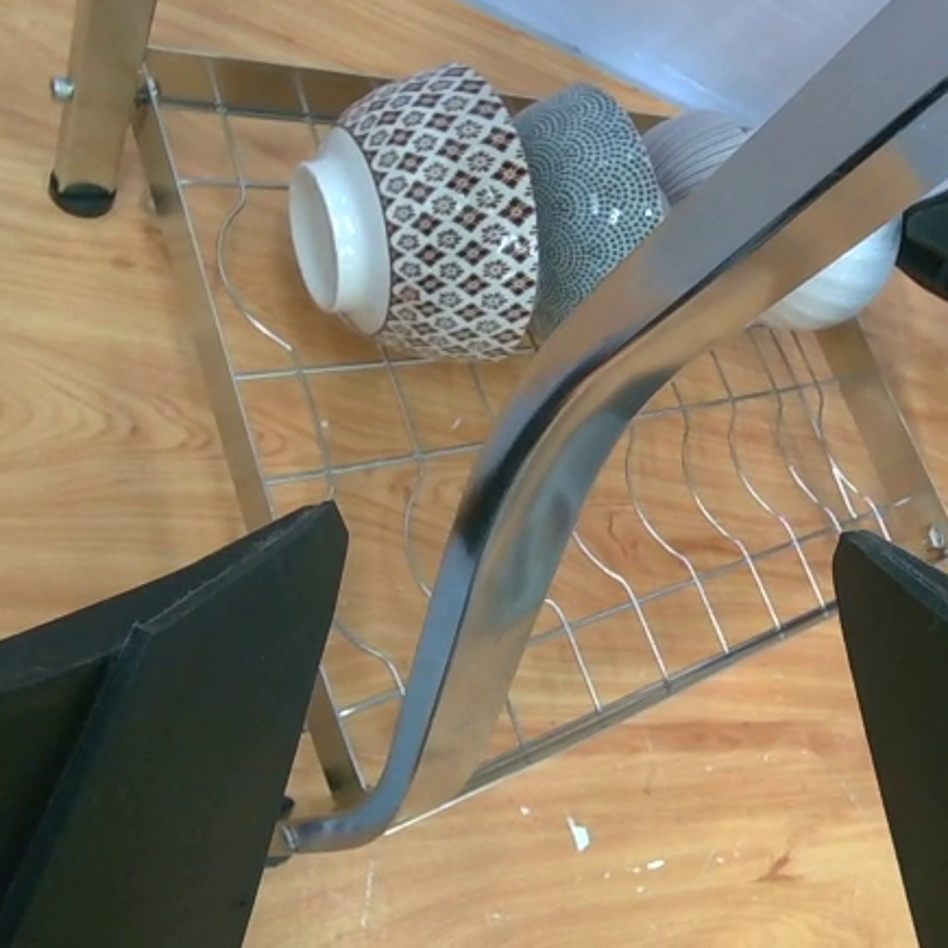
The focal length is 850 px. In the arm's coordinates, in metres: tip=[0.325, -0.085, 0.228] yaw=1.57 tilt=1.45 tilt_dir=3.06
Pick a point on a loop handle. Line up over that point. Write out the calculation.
Loop handle: at (535, 556)
Going straight down, the gripper lands at: (262, 742)
Offset right in the image ≈ -0.011 m (measured in the arm's xy plane; from this camera angle, the point appears right of the landing spot)
Offset up in the image ≈ -0.006 m (measured in the arm's xy plane; from this camera angle, the point appears above the landing spot)
Image right, in the arm's axes = (cos(yaw), sin(yaw)) = (cos(1.57), sin(1.57)) = (0.001, 1.000)
Image up, in the arm's axes = (-sin(yaw), cos(yaw)) = (-1.000, 0.001)
Move = offset right * image right + offset up * image up = -0.011 * (0.001, 1.000) + (-0.006) * (-1.000, 0.001) = (0.006, -0.011) m
Target = tip + move = (0.325, -0.085) + (0.006, -0.011) = (0.331, -0.096) m
Length of the move = sqrt(0.006^2 + (-0.011)^2) = 0.013 m
Already lined up (within 0.02 m)? 0.013 < 0.02, so yes
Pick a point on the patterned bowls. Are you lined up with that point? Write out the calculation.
Patterned bowls: at (426, 208)
Going straight down, the gripper lands at: (262, 742)
Offset right in the image ≈ -0.014 m (measured in the arm's xy plane; from this camera angle, the point appears right of the landing spot)
Offset up in the image ≈ 0.146 m
Image right, in the arm's axes = (cos(yaw), sin(yaw)) = (cos(1.57), sin(1.57)) = (0.001, 1.000)
Image up, in the arm's axes = (-sin(yaw), cos(yaw)) = (-1.000, 0.001)
Move = offset right * image right + offset up * image up = -0.014 * (0.001, 1.000) + 0.146 * (-1.000, 0.001) = (-0.146, -0.014) m
Target = tip + move = (0.325, -0.085) + (-0.146, -0.014) = (0.179, -0.099) m
Length of the move = sqrt((-0.146)^2 + (-0.014)^2) = 0.147 m
Lined up (within 0.02 m)? 0.147 >= 0.02, so no
